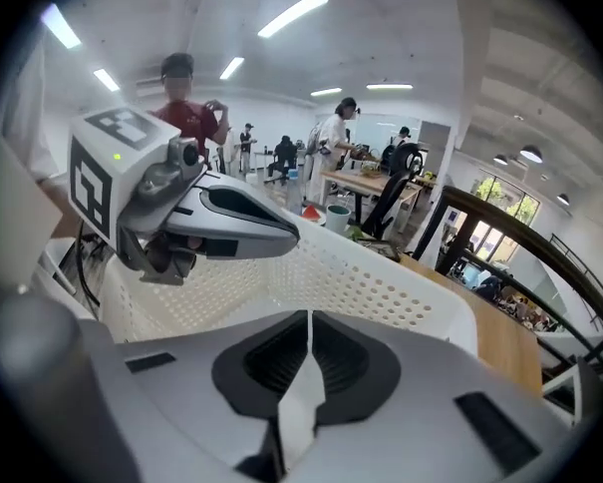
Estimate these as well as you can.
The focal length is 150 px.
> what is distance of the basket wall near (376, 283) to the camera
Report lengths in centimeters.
Roughly 16.6 cm from the viewpoint.
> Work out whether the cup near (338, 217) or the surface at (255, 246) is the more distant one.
The farther one is the cup near (338, 217).
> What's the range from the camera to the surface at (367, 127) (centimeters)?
Somewhere near 398.1 cm.
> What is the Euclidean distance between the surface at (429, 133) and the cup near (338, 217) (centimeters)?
Estimated: 527.8 cm.
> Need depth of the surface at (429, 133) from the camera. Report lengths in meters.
Estimated at 2.906 m.
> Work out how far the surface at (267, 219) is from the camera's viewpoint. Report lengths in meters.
I'd say 0.143 m.
